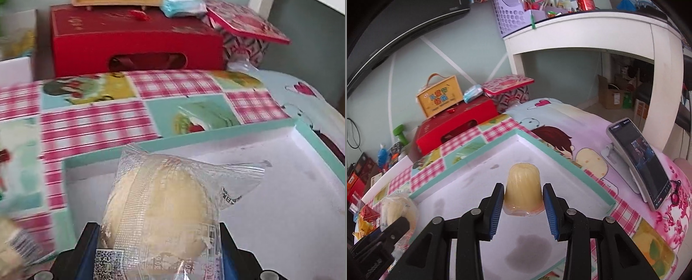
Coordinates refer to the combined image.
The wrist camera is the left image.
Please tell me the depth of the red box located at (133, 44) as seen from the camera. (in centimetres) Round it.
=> ~43 centimetres
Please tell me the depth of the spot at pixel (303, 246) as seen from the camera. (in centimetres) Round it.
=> ~21 centimetres
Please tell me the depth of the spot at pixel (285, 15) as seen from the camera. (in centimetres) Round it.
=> ~82 centimetres
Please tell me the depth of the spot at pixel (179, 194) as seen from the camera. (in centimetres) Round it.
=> ~10 centimetres
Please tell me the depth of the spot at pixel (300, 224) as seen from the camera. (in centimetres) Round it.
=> ~23 centimetres
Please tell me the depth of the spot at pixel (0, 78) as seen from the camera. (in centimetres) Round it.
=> ~30 centimetres
